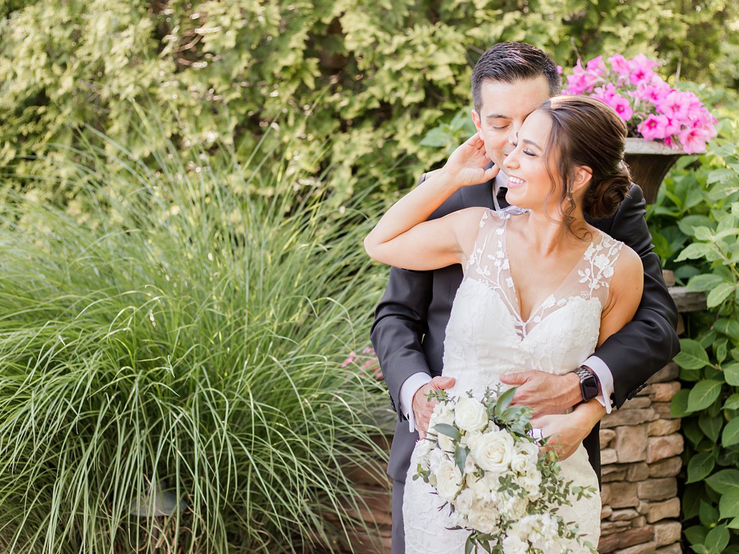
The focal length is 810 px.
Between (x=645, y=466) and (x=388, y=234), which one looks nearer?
(x=388, y=234)

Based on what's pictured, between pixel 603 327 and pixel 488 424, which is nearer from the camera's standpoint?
pixel 488 424

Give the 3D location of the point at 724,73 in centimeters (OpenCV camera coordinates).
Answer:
(336, -192, 765)

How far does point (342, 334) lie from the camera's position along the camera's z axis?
12.1 ft

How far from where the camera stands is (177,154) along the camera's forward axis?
5.05 m

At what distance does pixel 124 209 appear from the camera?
3.92m

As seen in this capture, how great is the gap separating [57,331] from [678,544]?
269 cm

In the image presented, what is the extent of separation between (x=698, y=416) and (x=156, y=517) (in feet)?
7.44

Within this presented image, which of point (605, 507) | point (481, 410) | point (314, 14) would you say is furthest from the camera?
point (314, 14)

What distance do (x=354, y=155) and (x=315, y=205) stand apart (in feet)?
1.82

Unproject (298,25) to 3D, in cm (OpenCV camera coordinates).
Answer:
(-42, -149, 486)

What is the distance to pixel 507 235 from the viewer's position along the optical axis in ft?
6.63

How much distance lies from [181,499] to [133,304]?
2.67 feet

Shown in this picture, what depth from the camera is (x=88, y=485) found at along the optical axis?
2.95m

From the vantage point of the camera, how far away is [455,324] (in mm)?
2002

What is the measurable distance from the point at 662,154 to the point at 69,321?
2.54 meters

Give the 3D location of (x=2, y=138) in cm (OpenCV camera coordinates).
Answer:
(-260, -98, 583)

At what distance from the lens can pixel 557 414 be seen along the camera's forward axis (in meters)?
1.90

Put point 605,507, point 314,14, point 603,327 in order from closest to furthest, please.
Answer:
point 603,327, point 605,507, point 314,14

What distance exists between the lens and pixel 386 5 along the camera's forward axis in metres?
4.71

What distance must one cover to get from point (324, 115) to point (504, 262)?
3235 millimetres

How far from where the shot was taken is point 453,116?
15.8 ft
